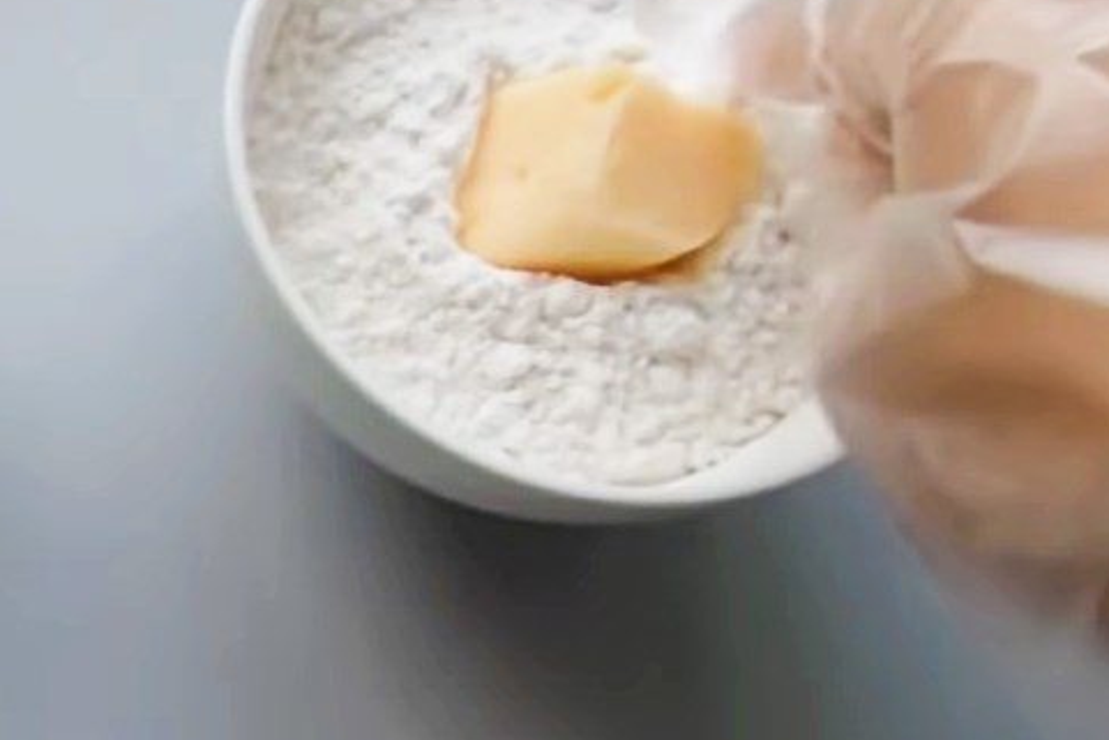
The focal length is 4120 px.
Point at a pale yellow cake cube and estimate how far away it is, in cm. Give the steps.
Pixel: (602, 176)
Opposite edges: (459, 187), (759, 162)
Size in pixels = √((759 − 459)² + (187 − 162)²) = 301 px
Real size ≈ 4.6 cm
Distance = focal length × real size / size in pixels = 4120 × 4.6 / 301 = 63.0 cm
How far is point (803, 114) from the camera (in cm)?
62.2
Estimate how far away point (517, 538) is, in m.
0.67
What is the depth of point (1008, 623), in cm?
58.5
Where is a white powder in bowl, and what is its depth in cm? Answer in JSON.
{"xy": [406, 157], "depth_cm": 63.5}
